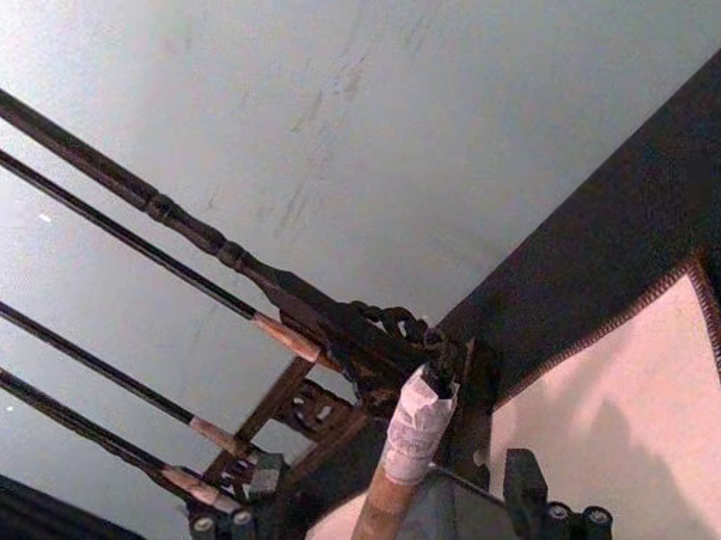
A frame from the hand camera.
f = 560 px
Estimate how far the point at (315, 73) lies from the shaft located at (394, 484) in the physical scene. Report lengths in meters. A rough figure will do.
Looks like 0.31 m.
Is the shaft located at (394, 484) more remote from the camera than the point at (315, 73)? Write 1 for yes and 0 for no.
0
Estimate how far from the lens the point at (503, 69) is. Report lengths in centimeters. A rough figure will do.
Its depth is about 35 cm.
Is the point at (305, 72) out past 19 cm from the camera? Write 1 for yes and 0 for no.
1
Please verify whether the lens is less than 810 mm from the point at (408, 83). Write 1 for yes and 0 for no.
1
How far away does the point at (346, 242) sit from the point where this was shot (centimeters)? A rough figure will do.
Looks like 47 cm.
